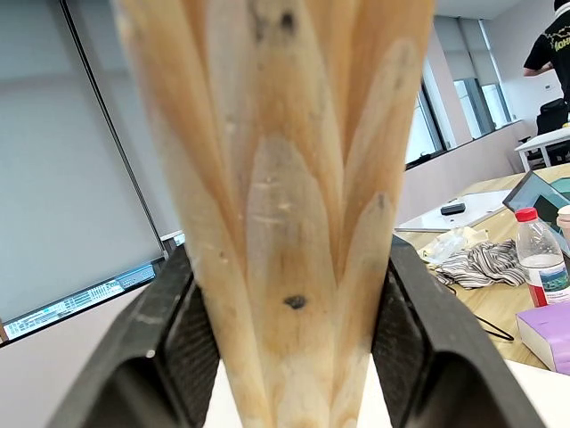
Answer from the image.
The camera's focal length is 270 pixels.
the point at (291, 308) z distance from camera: 6.1 cm
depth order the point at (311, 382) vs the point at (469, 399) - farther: the point at (311, 382)
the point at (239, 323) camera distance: 6.4 cm
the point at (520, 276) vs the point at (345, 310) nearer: the point at (345, 310)
